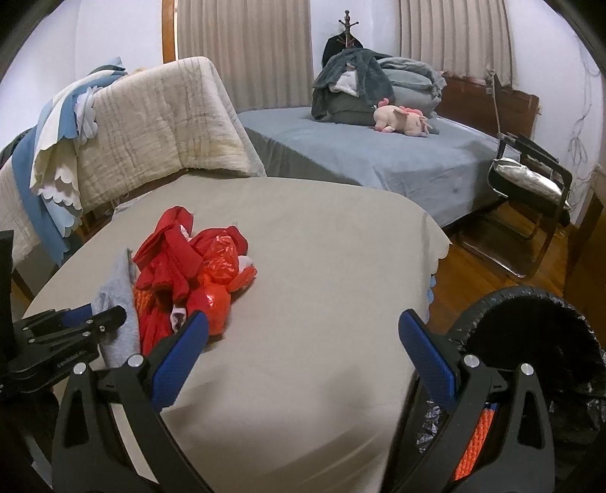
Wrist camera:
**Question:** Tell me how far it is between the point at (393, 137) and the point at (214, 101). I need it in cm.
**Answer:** Approximately 82.9cm

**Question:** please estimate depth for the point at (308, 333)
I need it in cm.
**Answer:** Approximately 19.5cm

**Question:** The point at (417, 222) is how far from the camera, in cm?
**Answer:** Approximately 31.9cm

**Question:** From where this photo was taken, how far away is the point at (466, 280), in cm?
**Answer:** Approximately 84.6cm

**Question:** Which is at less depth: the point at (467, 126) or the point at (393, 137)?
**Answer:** The point at (393, 137)

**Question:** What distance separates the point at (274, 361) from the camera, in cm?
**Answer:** Approximately 17.4cm

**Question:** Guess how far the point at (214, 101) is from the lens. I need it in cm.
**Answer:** Approximately 38.5cm

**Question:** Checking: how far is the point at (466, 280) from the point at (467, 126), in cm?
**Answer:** Approximately 182.0cm

